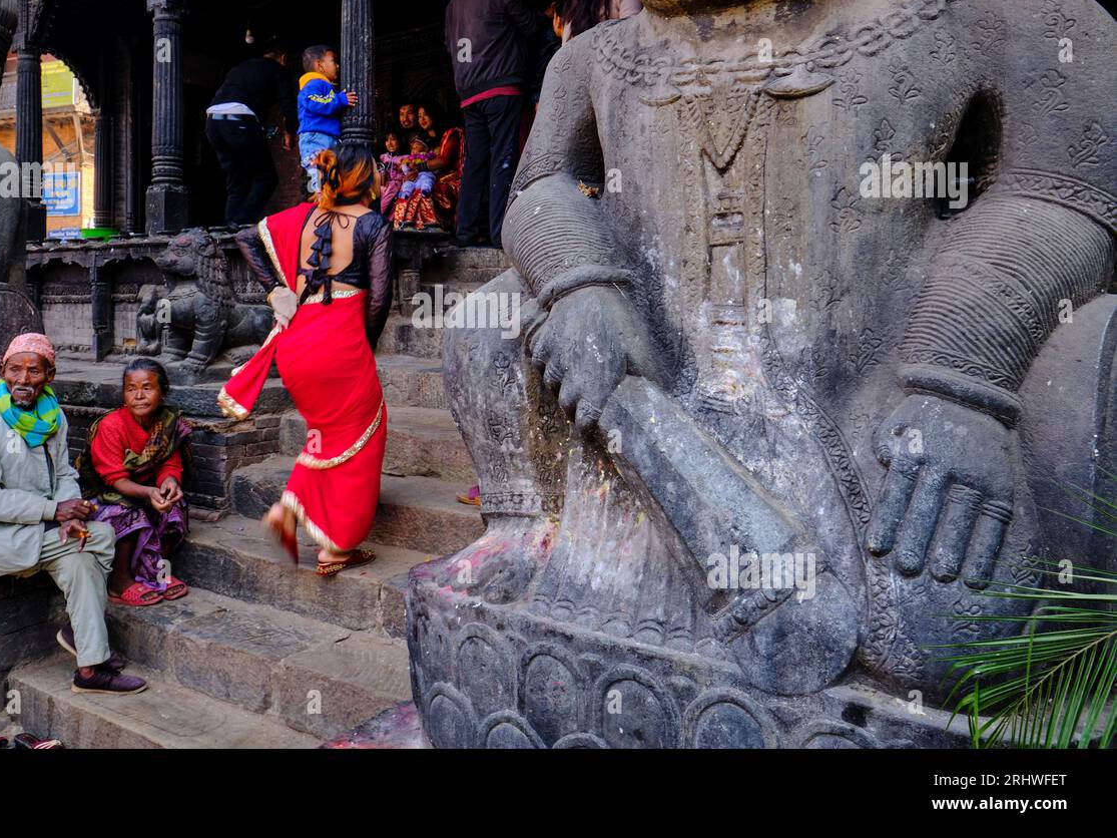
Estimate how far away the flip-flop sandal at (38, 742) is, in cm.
310.9
